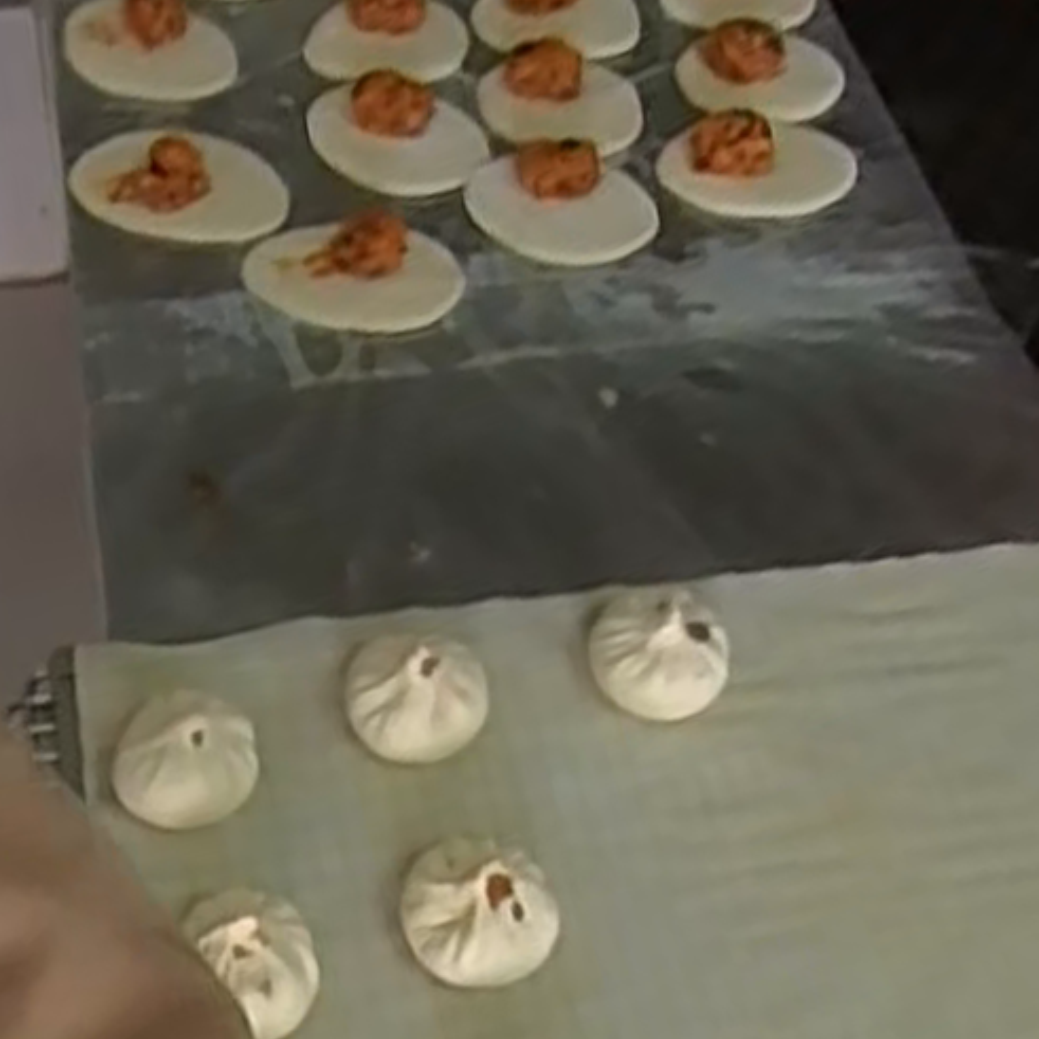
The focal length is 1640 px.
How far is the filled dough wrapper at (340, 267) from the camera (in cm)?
87.9
